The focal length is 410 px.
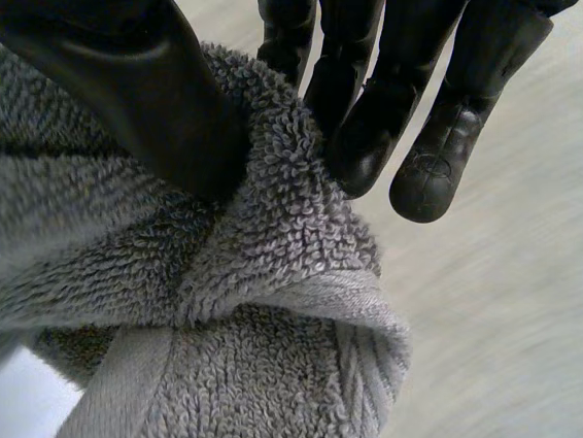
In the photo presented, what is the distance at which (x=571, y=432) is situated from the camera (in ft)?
1.62

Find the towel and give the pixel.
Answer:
[267,278]

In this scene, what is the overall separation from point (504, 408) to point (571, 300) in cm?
16.1

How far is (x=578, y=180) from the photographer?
0.50 meters

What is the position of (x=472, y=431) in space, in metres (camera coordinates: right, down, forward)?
(0.234, 0.275, 0.516)

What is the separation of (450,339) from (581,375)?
16.0 cm

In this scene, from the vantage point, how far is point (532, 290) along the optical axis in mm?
506

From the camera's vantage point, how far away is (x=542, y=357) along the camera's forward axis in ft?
1.65

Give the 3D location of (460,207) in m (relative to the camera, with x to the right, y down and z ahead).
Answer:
(0.218, -0.015, 0.520)

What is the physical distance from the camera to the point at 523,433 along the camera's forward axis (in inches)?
19.87

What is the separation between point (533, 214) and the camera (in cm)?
50.6

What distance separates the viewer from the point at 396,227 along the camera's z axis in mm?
534

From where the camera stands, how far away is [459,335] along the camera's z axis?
0.52 meters

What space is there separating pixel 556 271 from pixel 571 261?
2.1 centimetres

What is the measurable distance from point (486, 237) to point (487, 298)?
0.255ft
